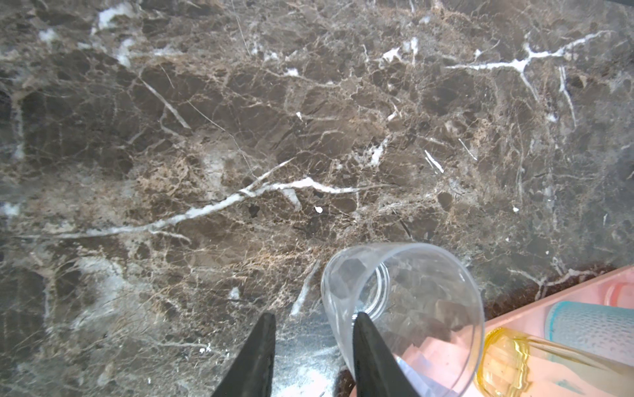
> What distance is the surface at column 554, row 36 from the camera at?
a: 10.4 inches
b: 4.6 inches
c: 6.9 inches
a
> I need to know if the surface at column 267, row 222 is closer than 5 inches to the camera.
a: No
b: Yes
a
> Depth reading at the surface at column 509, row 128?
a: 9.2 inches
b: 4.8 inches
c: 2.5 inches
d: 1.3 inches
a
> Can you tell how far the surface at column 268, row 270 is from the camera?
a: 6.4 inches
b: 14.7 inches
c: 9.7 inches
a
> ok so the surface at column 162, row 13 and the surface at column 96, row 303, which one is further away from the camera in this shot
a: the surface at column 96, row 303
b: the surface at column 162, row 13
b
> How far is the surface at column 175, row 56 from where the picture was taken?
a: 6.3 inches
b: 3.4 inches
a
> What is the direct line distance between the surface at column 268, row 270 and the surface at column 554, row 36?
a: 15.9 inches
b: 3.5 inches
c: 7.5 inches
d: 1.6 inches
a
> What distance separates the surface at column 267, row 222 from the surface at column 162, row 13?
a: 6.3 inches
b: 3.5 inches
a
